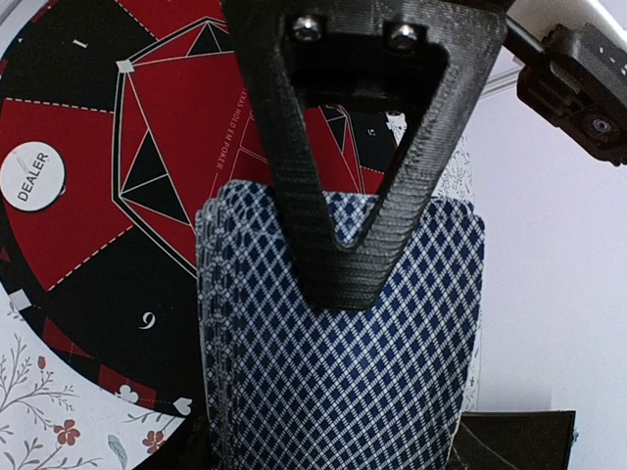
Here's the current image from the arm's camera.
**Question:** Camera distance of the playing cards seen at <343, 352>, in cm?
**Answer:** approximately 7.5 cm

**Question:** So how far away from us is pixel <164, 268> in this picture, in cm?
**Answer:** approximately 21.7 cm

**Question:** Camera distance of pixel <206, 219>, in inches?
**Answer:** approximately 3.0 in

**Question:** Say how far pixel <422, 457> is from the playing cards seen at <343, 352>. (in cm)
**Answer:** approximately 3.8 cm

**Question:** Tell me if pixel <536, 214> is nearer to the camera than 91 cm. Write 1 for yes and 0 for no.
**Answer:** 1

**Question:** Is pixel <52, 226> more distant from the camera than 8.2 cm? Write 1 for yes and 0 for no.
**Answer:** 1

